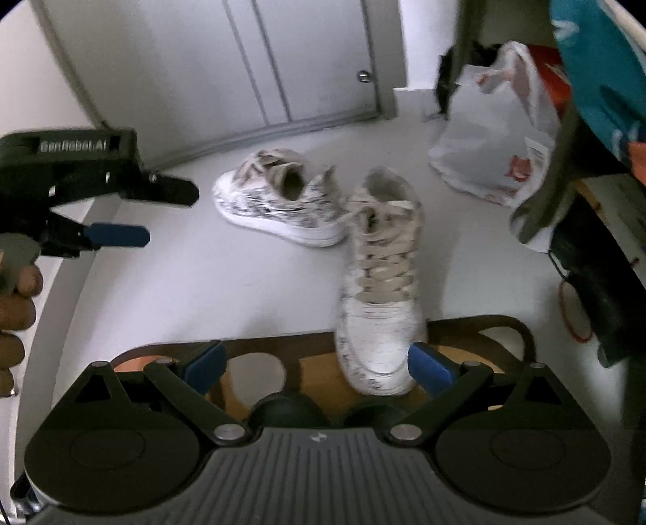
**Is it the case that the plastic bag seen at [493, 137] lies farther from the camera than the floor seen at [202, 283]? Write 1 for yes and 0 for no.**
0

**Estimate depth: the door seen at [303, 61]. In centimeters, please. A rough figure will do. Spell it out.**
fifty-three centimetres

**How far is the spot at pixel [535, 242] from me, looking through this camera, in centimeters? A rough figure will do. Spell it out.**
thirty-seven centimetres

**How much distance lies between the plastic bag seen at [493, 137] and the floor seen at [202, 283], point to point, in centimeters? A rough figure will do. Spell it out.**
fifty centimetres

**Which is farther out, the spot at pixel [122, 204] or the spot at pixel [67, 253]?**
the spot at pixel [122, 204]

**Give me the depth of the spot at pixel [566, 345]. In centimeters, please. A rough figure will do. Spell it out.**
twenty-eight centimetres

